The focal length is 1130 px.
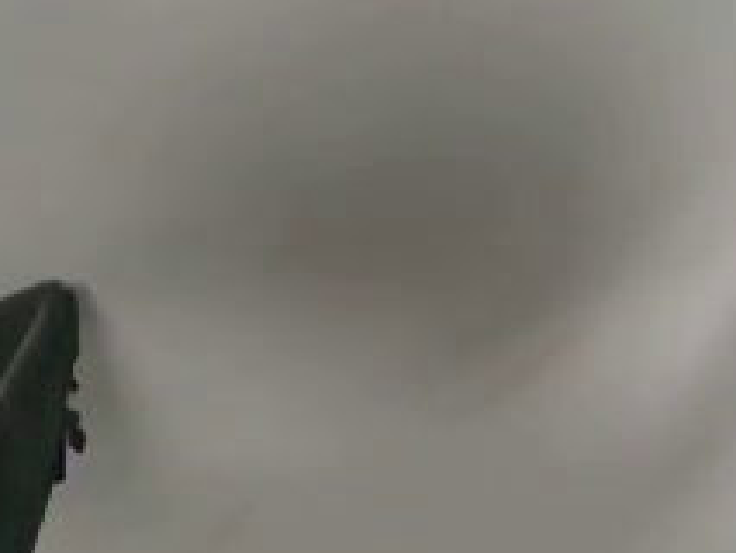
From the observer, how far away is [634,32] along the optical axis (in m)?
0.17

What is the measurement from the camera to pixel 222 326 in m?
0.19

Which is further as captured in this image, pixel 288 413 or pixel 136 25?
pixel 288 413

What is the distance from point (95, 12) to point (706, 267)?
136mm

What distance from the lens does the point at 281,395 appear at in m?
0.22

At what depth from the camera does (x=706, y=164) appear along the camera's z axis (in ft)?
0.64

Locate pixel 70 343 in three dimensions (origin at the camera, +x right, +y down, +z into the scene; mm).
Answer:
(-43, 10, 169)

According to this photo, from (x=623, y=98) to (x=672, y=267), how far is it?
0.182 feet

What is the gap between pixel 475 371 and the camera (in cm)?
23.1

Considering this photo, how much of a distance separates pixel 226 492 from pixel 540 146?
0.11 metres

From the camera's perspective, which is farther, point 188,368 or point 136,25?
point 188,368

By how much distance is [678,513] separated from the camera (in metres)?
0.34

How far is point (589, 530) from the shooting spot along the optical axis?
1.065ft

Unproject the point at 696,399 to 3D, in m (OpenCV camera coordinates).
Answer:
(0.081, 0.030, 0.275)

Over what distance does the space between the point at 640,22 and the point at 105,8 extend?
0.245 feet

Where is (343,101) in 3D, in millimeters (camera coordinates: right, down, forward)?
(-3, -24, 159)

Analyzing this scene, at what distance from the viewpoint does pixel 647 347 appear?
245 mm

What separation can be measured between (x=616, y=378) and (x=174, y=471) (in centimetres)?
9.9

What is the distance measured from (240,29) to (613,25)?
0.05 metres

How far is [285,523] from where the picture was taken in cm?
26.0
